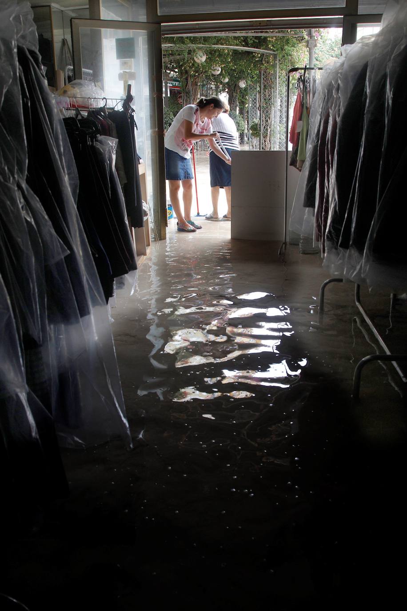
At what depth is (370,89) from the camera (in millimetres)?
1908

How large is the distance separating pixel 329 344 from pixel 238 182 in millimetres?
2652

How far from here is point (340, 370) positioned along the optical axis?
2387 mm

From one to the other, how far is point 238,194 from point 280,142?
6865 mm

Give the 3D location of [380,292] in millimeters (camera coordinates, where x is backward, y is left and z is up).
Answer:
(-3328, -1115, 80)

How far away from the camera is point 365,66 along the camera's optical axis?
2.02m

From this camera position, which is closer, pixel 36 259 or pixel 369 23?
pixel 36 259

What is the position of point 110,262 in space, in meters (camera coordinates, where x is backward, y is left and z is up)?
(-2.11, 0.37, 0.17)

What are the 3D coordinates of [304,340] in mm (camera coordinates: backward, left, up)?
(-2715, -517, -179)

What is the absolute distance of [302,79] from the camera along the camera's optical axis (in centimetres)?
399

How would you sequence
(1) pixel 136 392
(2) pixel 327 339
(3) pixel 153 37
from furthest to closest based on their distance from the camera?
(3) pixel 153 37 → (2) pixel 327 339 → (1) pixel 136 392

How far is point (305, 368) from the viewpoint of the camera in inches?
94.7

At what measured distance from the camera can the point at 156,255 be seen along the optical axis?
4543mm

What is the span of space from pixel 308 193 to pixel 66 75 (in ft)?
7.97

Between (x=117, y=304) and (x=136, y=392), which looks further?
(x=117, y=304)

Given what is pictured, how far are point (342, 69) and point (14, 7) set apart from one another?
1561 mm

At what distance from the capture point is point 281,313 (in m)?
3.09

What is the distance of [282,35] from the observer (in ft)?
28.5

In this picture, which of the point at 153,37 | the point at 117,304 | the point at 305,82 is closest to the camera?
the point at 117,304

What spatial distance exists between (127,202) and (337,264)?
1.27 metres

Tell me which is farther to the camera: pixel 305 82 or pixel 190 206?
pixel 190 206

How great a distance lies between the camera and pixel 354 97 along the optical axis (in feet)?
6.66

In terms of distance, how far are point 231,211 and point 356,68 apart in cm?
290
